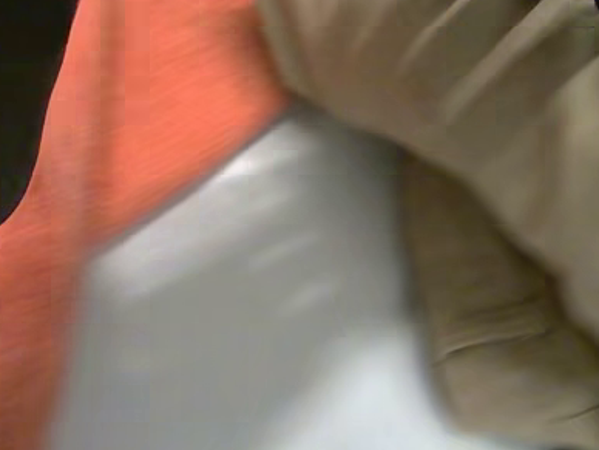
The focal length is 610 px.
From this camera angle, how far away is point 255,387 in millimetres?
232

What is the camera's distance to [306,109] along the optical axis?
289mm

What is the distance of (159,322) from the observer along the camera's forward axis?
0.23 metres

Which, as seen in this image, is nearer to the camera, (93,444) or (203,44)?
(93,444)

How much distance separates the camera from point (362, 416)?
24.6cm

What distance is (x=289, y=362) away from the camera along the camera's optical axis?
0.791 feet

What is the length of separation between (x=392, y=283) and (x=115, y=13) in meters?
0.17

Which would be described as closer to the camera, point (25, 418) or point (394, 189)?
point (25, 418)

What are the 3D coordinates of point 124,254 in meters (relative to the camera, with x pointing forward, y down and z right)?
(0.230, 0.011, -0.064)

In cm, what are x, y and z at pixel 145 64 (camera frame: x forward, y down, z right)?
(26.9, -7.1, -6.7)

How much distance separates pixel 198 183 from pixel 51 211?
5.7cm

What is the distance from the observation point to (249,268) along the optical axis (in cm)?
25.0

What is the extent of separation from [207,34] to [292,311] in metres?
0.14

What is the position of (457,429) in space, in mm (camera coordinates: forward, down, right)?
(265, 89, 69)

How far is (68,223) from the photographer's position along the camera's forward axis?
0.23m

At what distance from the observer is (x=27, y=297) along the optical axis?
212 mm

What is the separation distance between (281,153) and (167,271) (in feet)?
0.25

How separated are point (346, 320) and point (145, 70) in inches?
5.46

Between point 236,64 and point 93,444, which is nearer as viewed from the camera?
point 93,444

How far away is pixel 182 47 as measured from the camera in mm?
278

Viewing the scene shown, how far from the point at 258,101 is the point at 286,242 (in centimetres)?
6.7
